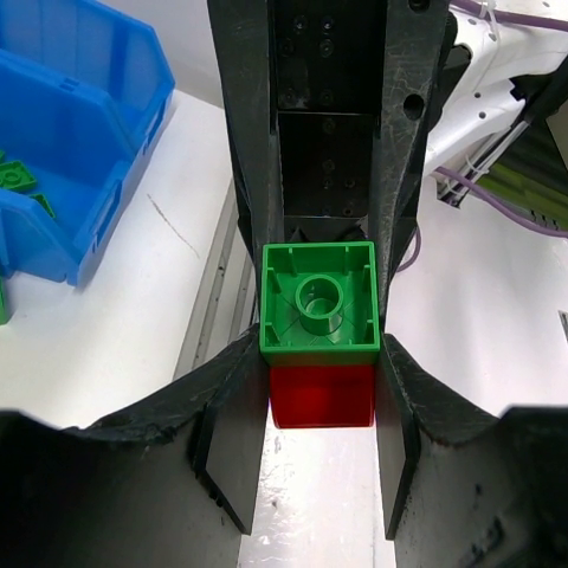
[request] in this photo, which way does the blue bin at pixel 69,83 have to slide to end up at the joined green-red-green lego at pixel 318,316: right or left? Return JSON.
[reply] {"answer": "right"}
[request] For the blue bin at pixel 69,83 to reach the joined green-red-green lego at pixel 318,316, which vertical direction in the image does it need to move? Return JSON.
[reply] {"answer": "down"}
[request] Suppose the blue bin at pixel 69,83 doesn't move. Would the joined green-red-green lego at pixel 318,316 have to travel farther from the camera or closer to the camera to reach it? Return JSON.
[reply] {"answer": "farther"}
